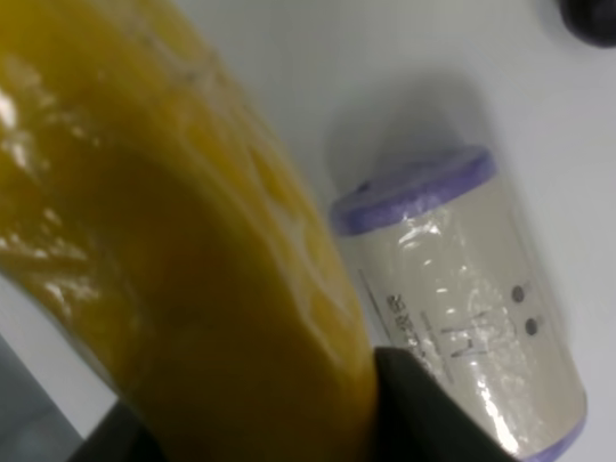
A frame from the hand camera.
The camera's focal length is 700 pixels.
| far object pixel (582, 1) vs pixel (334, 129) | pixel (334, 129) |
| far object pixel (445, 143) vs pixel (452, 358) | pixel (445, 143) |
| far object pixel (467, 330) vs pixel (298, 82) | pixel (298, 82) |
